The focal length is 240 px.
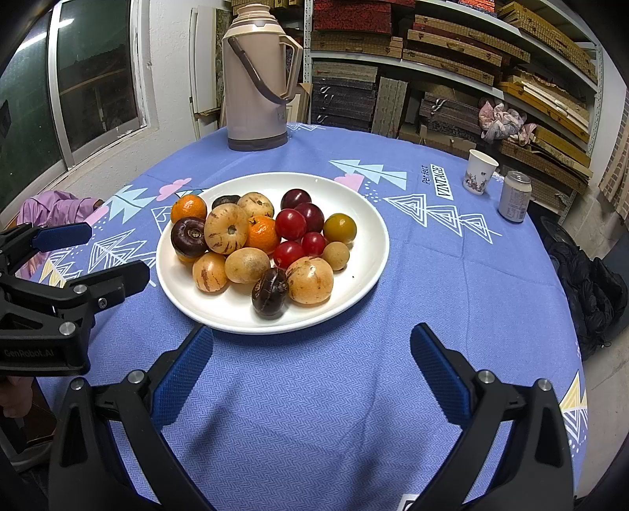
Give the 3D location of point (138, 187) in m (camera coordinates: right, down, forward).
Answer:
(-0.360, -0.148, 0.394)

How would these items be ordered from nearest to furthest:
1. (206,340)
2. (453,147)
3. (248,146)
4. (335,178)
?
(206,340), (335,178), (248,146), (453,147)

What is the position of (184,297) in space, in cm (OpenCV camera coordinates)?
(-11.9, 3.7, 20.4)

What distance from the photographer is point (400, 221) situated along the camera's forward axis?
0.327 meters

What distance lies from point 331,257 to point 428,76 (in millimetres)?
1422

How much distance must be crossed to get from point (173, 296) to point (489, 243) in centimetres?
41.9

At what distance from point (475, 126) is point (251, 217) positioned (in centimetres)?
139.3

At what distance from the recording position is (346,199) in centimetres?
31.2

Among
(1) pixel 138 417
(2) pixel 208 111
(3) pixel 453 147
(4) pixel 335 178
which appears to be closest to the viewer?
(1) pixel 138 417

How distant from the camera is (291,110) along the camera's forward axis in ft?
4.090

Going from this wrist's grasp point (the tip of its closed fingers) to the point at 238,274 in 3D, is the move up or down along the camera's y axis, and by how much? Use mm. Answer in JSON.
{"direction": "up", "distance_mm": 23}

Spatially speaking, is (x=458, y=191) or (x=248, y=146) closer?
(x=458, y=191)

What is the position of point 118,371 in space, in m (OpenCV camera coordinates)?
(-0.183, 0.107, 0.155)

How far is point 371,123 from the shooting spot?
1.264m

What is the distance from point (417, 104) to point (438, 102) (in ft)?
1.294

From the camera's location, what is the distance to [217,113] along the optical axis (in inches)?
56.11

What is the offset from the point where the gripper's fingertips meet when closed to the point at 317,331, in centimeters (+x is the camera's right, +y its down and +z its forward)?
(0.5, 2.8, 7.7)

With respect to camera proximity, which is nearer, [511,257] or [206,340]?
[206,340]

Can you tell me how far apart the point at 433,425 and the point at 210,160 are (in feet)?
1.950

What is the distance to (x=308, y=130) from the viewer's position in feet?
2.041

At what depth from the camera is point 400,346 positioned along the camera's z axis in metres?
0.195

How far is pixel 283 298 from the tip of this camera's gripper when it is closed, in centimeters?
6.6

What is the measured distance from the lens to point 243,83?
16.13 inches

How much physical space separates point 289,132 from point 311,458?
27.58 inches

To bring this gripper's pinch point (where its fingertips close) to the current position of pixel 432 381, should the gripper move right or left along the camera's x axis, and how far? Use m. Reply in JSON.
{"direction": "right", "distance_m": 0.047}

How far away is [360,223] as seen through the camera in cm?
28.8

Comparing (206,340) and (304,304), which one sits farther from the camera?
(304,304)
